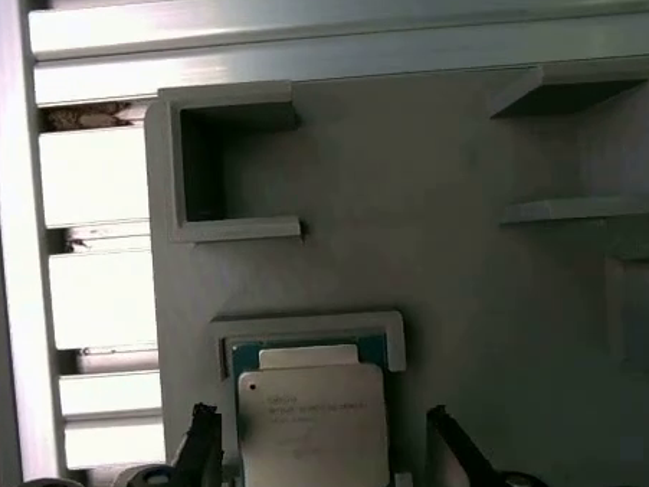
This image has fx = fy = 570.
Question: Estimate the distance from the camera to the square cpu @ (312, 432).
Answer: 16.4 centimetres

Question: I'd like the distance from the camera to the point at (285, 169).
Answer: 17.8 centimetres

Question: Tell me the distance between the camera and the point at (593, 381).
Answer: 18.1 centimetres

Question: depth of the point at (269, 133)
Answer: 17.8 centimetres

